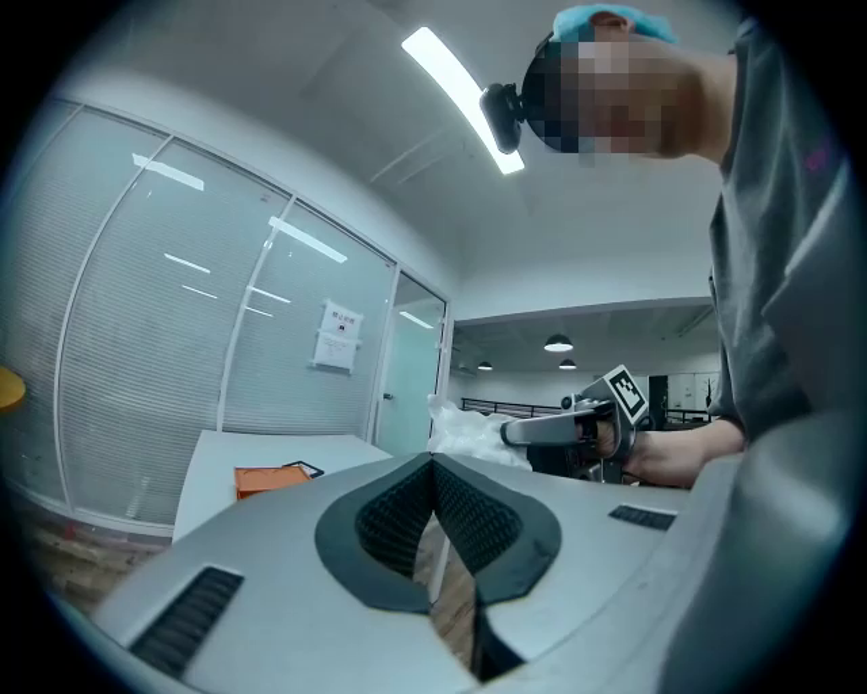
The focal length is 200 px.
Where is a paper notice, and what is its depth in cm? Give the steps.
Position in the image: (337, 339)
Edges: (317, 331), (360, 340)
Size in the image = √((360 - 317)² + (340 - 331)²) = 44 px
Actual size ≈ 33.3 cm
Depth = focal length · actual size / size in the image = 200 · 33.3 / 44 = 151.4 cm
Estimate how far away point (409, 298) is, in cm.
218.8
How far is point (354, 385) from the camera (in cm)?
156.1
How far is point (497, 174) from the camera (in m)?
1.91
